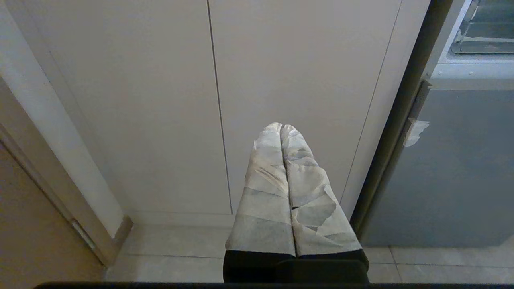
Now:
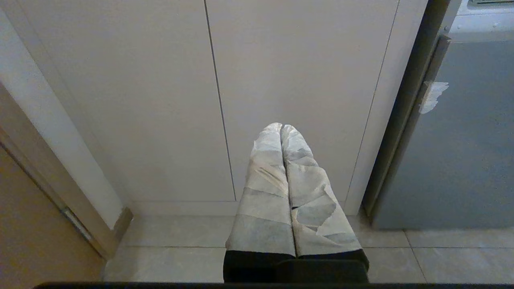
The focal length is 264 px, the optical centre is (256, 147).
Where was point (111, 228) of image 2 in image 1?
[112, 236]
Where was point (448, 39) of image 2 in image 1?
[429, 85]
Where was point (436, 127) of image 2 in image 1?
[419, 157]
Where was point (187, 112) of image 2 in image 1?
[190, 132]
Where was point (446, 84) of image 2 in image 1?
[427, 123]
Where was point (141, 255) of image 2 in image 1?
[140, 263]
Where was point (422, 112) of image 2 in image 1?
[406, 145]
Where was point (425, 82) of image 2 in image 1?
[409, 119]
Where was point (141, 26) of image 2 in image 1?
[151, 56]
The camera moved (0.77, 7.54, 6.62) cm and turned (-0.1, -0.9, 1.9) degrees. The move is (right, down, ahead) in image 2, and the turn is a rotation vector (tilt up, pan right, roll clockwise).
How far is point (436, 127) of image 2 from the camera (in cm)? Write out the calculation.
In image 1: (419, 157)
Lens distortion: small
With the camera's turn undone = (419, 157) rotated by (0.1, 0.9, -1.9) degrees = (425, 151)
Parallax in y = 151 - 127 = 24 px
Pixels from centre = 151 - 147 = 4 px
Depth = (focal length · move down - pixels from centre · move ahead) / parallax = (264 · 7.54 - 4 · 6.62) / 24 = (1990.56 - 26.48) / 24 = 1964.08 / 24 = 81.8 cm
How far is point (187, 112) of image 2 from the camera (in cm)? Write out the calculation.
In image 1: (190, 132)
Lens distortion: small
With the camera's turn undone = (190, 132) rotated by (0.1, 0.9, -1.9) degrees = (194, 134)
Parallax in y = 134 - 112 = 22 px
Pixels from centre = 134 - 147 = -13 px
Depth = (focal length · move down - pixels from centre · move ahead) / parallax = (264 · 7.54 - (-13) · 6.62) / 22 = (1990.56 - (-86.06)) / 22 = 2076.62 / 22 = 94.4 cm
